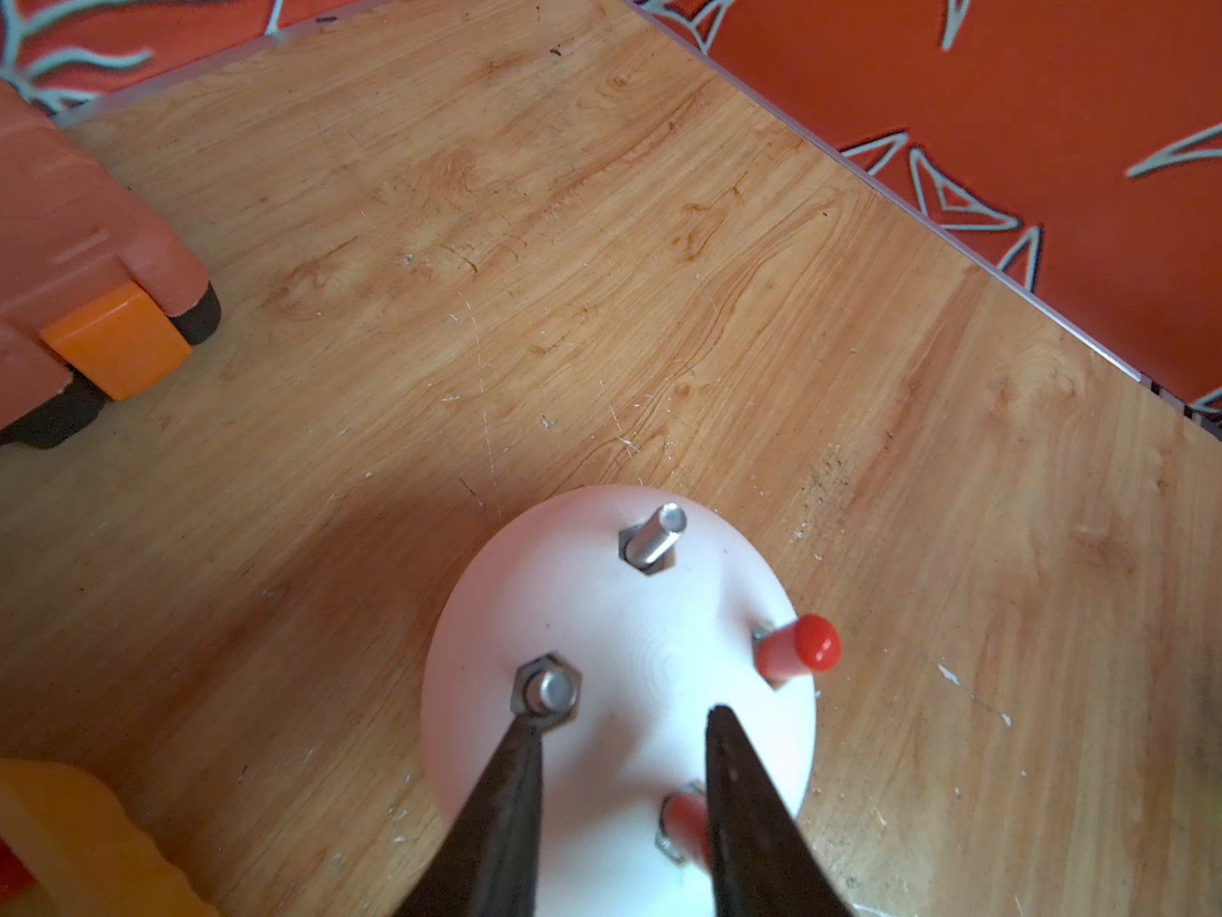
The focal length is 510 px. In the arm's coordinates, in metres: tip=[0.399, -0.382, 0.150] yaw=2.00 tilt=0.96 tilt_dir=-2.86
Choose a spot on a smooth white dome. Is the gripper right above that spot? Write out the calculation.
Smooth white dome: at (612, 620)
Going straight down, the gripper lands at: (598, 733)
Offset right in the image ≈ 0.003 m
Offset up in the image ≈ 0.023 m
Image right, in the arm's axes = (cos(yaw), sin(yaw)) = (cos(2.00), sin(2.00)) = (-0.416, 0.909)
Image up, in the arm's axes = (-sin(yaw), cos(yaw)) = (-0.909, -0.416)
Move = offset right · image right + offset up · image up = 0.003 · (-0.416, 0.909) + 0.023 · (-0.909, -0.416) = (-0.022, -0.007) m
New position = tip + move = (0.399, -0.382) + (-0.022, -0.007) = (0.377, -0.389) m
Length of the move = √((-0.022)² + (-0.007)²) = 0.023 m
Lined up (within 0.02 m)? 0.023 ≥ 0.02, so no
